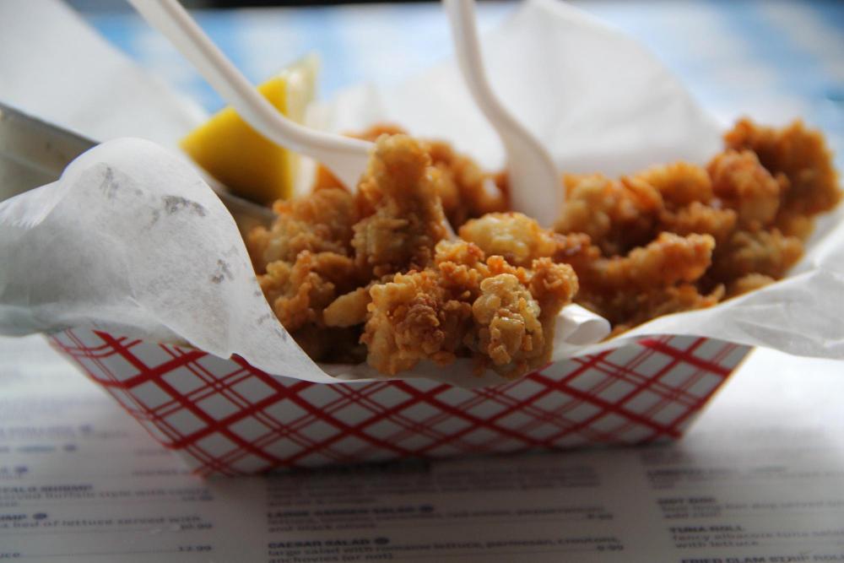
Question: how far is it the paper food basket located at column 400, row 410 to the yellow lemon slice located at column 249, row 146
Roughly is fine.
Answer: about 0.09 m

Question: Determine whether point column 405, row 213 is positioned farther from the camera than the yellow lemon slice located at column 249, row 146. (Y/N)
Answer: N

Question: Estimate the camera's range to point column 406, row 101. Roughly is fine.
Answer: about 0.42 m

Question: The paper food basket located at column 400, row 410 is how far from the camera? Roughly is fine.
Answer: about 0.28 m

Question: Is it the case that point column 813, row 380 lies farther from the camera than point column 538, row 77? (Y/N)
Answer: N

Question: Based on this photo, what's the distance between point column 538, row 77 and point column 406, row 101? Roughly is fine.
Answer: about 0.05 m

